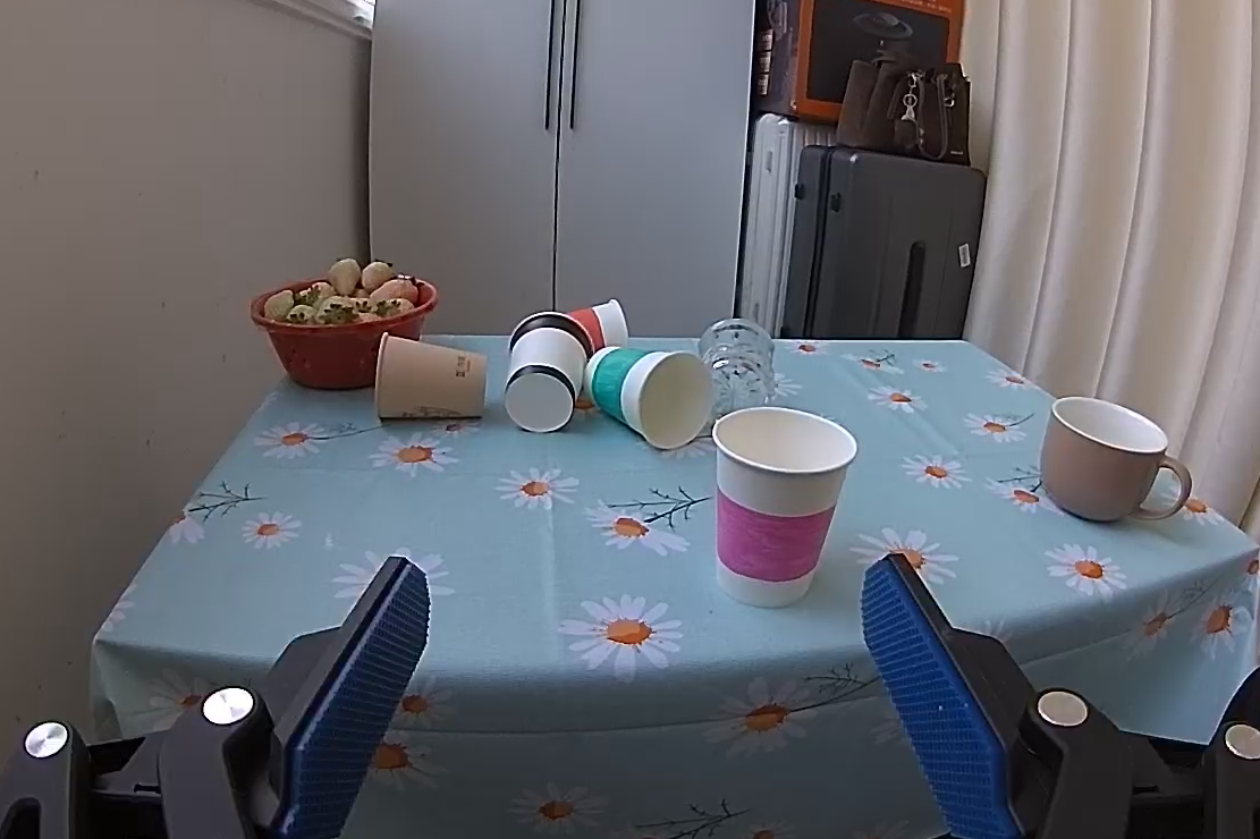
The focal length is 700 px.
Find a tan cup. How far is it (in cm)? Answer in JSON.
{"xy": [429, 378], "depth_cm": 53.3}
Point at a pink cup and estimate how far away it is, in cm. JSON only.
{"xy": [780, 505], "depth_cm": 33.3}
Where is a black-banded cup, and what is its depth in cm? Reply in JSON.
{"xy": [542, 372], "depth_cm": 53.3}
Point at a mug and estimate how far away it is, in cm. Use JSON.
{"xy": [1101, 459], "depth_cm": 41.9}
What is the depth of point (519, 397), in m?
0.54
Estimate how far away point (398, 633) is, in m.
0.10
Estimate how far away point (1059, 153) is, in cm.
118.0
